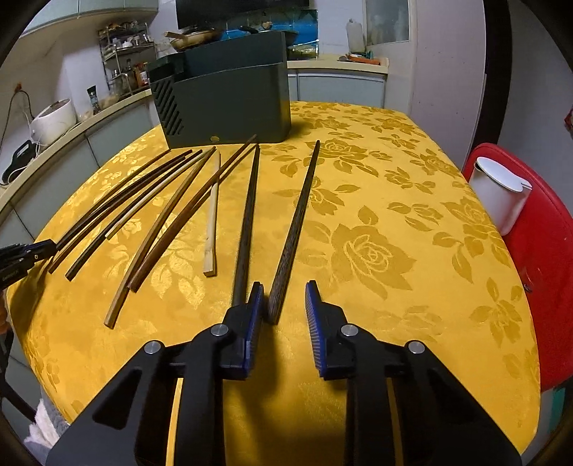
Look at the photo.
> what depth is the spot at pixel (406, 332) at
From the viewpoint of this photo, the spot at pixel (406, 332) is 107 millimetres away.
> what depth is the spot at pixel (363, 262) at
From the viewpoint of this photo, the spot at pixel (363, 262) is 145 millimetres away.
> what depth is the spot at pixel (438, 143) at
From the viewpoint of this photo, the spot at pixel (438, 143) is 634 millimetres away.
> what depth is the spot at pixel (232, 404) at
From the viewpoint of this photo, the spot at pixel (232, 404) is 85 millimetres away.
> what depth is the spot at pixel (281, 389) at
From the viewpoint of this photo, the spot at pixel (281, 389) is 92 millimetres away.
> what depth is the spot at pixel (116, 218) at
From the viewpoint of this photo, the spot at pixel (116, 218) is 194 millimetres away.
